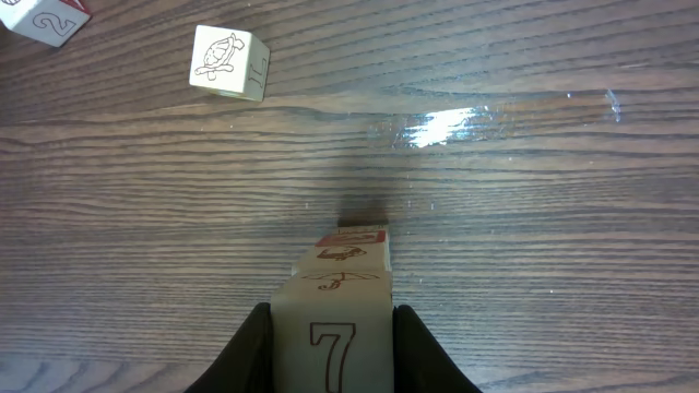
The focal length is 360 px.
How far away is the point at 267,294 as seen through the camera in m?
0.217

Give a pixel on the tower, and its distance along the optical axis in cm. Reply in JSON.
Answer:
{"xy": [352, 253], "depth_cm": 13.1}

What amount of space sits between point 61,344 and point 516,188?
1.018 feet

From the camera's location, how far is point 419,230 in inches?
7.95

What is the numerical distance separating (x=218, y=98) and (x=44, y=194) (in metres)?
0.139

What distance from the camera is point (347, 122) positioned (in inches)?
7.97

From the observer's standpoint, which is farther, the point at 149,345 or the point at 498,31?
the point at 149,345

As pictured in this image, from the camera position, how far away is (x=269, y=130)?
0.209 m

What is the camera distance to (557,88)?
18.6 centimetres

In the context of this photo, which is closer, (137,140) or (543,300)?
(543,300)

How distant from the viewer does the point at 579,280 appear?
0.631 ft

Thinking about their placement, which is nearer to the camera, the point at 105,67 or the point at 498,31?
the point at 498,31

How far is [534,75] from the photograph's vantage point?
0.187 meters

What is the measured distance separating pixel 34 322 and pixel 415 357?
292 mm

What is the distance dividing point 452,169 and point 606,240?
0.090 meters

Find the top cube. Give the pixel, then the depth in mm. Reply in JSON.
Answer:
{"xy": [331, 348], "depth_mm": 78}

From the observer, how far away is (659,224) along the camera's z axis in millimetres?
185

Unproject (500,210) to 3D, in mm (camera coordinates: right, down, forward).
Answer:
(85, 8, 195)

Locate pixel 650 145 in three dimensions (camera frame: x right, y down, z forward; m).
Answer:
(0.158, -0.026, 0.182)
